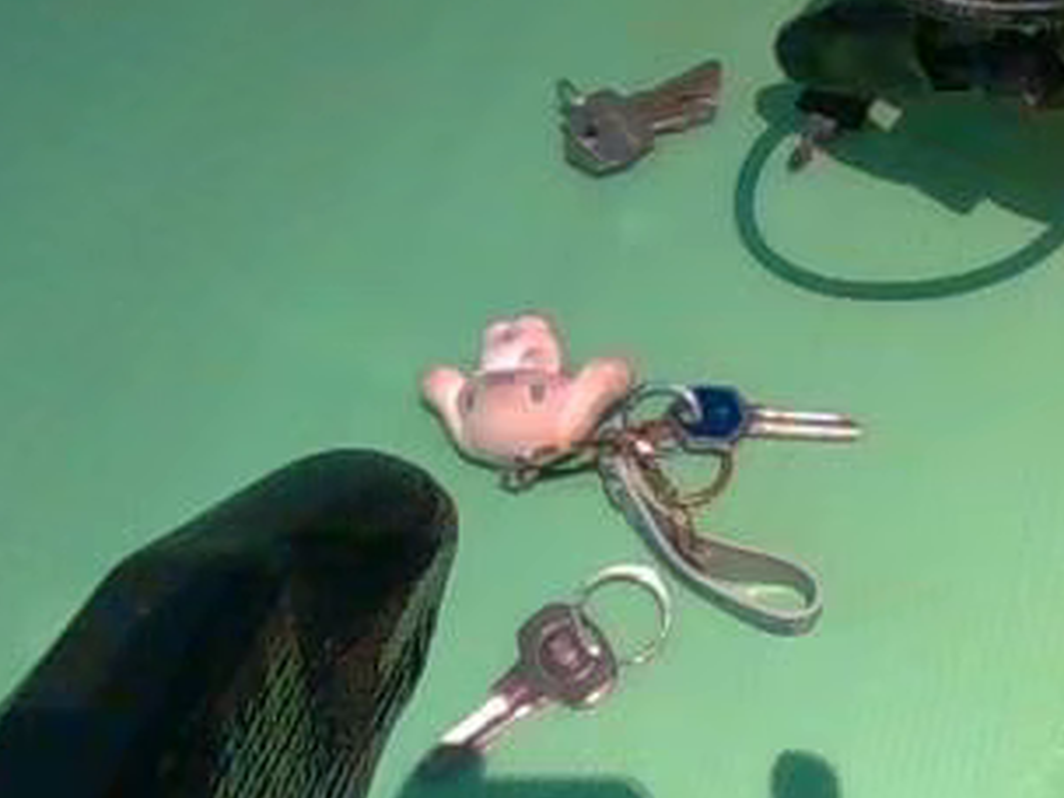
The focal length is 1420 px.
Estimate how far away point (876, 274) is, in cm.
37.7
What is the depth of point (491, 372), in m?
0.34
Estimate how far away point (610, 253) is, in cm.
38.0
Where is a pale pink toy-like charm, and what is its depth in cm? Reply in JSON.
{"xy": [516, 411], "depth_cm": 33.6}
